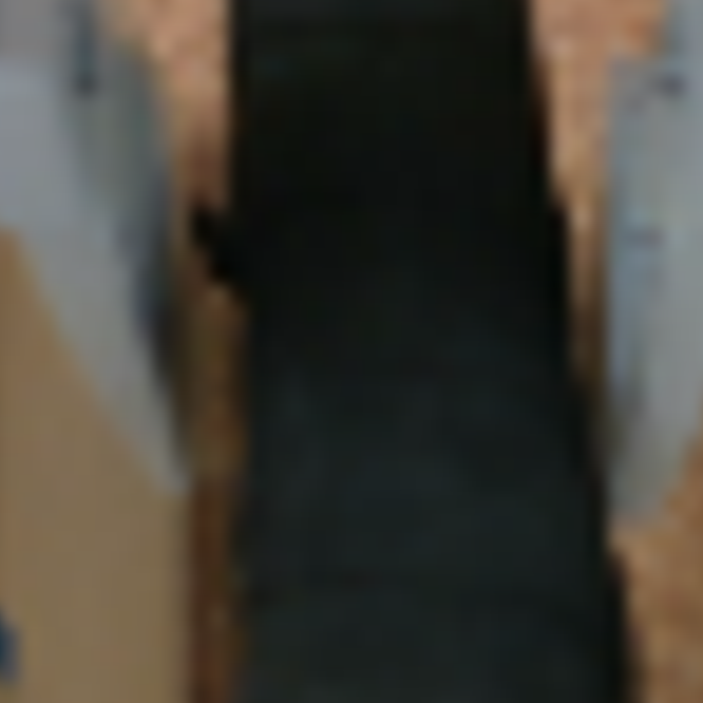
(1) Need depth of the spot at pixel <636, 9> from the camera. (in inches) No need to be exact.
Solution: It's about 15 in away.
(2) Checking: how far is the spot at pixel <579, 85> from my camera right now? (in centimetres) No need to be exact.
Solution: The camera is 37 cm from the spot at pixel <579, 85>.
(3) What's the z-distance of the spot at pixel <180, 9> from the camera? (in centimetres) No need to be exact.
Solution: Its depth is about 40 cm.
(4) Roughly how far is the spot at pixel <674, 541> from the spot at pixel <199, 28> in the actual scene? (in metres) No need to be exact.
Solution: Around 0.14 m, point to point.
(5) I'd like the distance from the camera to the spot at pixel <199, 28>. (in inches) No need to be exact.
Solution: Roughly 16 in from the viewpoint.
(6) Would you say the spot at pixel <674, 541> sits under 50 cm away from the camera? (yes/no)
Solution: Yes
